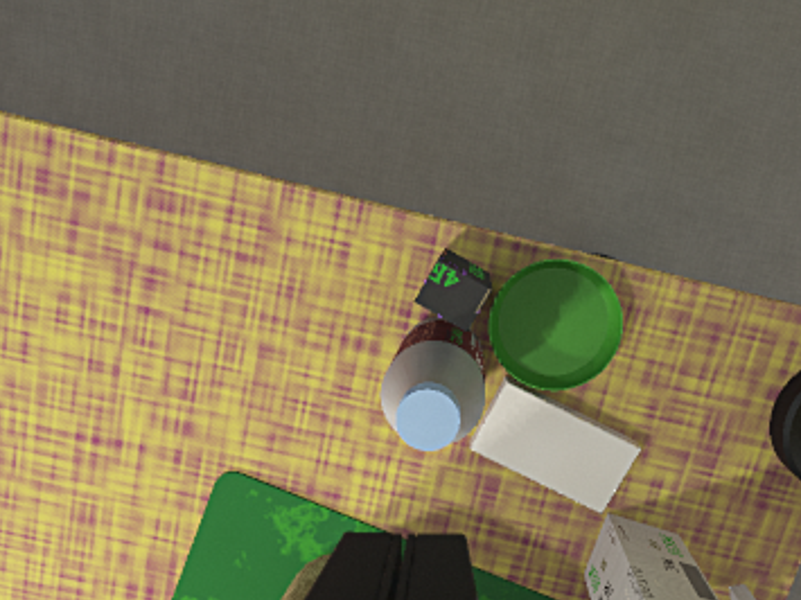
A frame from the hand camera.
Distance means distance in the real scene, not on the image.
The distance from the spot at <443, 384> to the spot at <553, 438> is 5.3 inches.
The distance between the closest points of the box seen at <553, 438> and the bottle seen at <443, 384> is 0.6 inches.
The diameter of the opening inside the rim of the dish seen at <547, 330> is 3.2 inches.
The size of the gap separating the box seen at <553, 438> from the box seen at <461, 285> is 2.0 inches.
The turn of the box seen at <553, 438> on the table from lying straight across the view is 26 deg.
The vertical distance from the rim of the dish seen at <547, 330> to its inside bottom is 0.5 inches.
